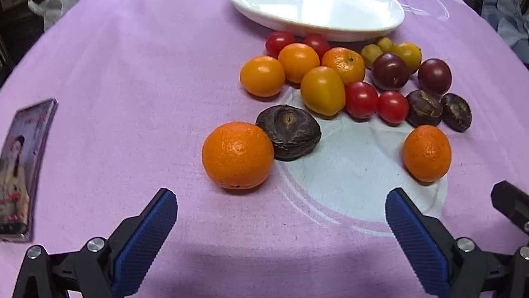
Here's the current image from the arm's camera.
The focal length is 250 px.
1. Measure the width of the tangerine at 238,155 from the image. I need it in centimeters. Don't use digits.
Four centimetres.
